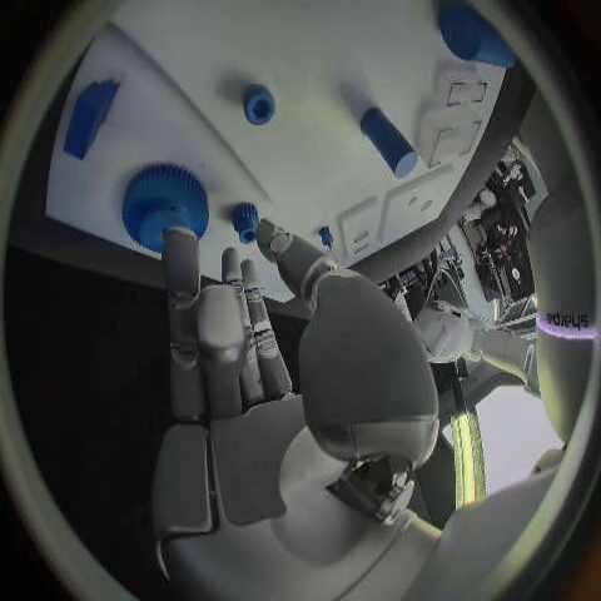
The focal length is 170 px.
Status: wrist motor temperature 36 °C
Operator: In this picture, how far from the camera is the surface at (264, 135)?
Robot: Approximately 76 mm
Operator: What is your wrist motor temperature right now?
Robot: My wrist motor temperature is 36 °C.
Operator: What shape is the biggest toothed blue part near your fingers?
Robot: Round, like a wheel
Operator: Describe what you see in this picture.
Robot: A grey robotic hand reaches toward a white board holding several blue parts, including gears and cylinders, with cables and other equipment in the background.
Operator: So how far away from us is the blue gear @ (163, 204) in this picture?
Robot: Approximately 76 mm
